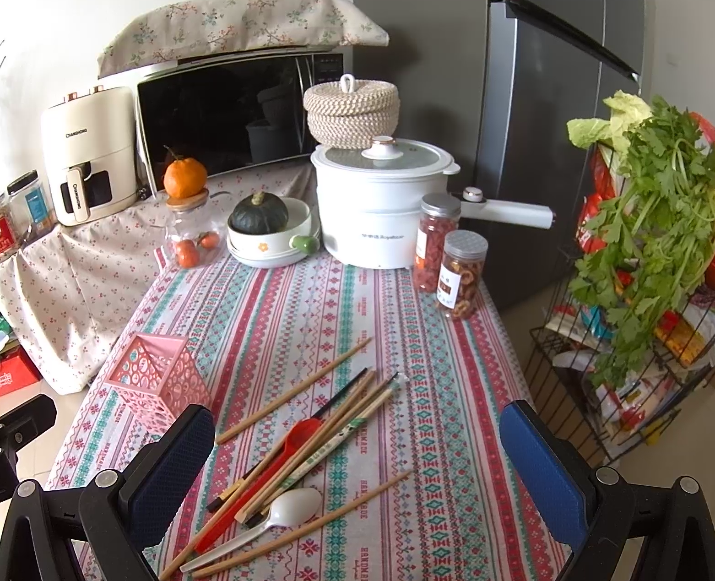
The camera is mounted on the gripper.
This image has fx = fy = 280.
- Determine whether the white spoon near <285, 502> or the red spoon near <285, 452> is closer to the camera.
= white spoon
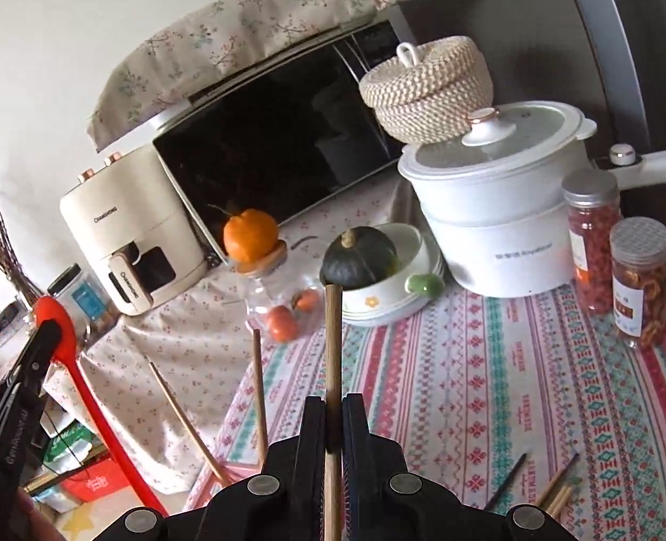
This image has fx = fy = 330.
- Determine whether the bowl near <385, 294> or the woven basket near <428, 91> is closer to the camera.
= woven basket
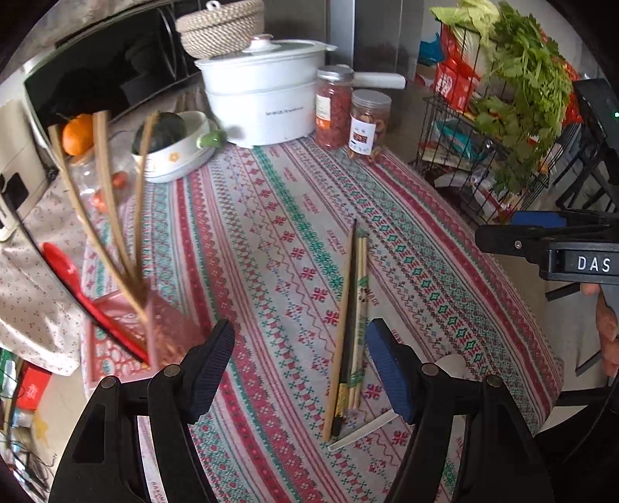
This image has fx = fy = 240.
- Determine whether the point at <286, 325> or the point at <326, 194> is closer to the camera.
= point at <286, 325>
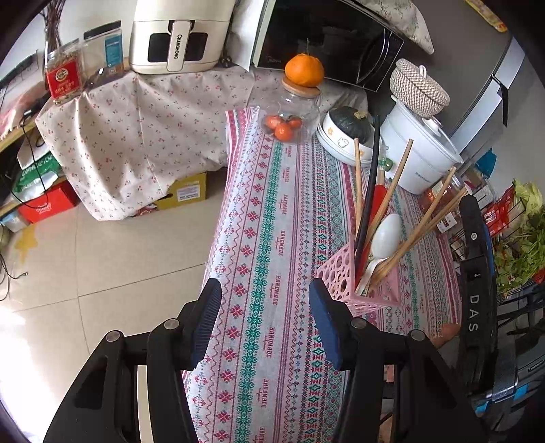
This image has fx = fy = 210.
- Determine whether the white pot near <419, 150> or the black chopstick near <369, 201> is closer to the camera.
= black chopstick
